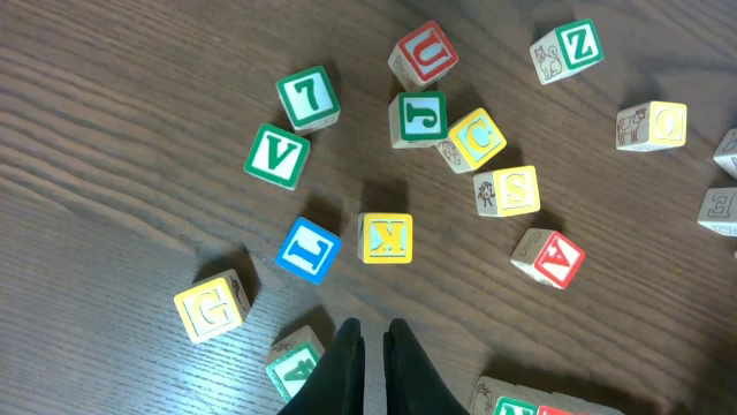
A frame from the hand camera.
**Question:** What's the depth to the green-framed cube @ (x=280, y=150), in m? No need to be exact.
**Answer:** 0.22 m

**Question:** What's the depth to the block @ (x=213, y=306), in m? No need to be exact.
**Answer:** 0.21 m

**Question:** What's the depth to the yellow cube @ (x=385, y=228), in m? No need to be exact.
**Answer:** 0.23 m

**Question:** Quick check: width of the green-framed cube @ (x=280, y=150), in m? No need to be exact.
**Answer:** 0.03 m

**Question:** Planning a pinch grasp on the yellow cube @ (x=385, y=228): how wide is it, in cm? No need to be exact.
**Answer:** 3 cm

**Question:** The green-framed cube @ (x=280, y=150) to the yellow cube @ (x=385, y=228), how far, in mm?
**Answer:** 77 mm

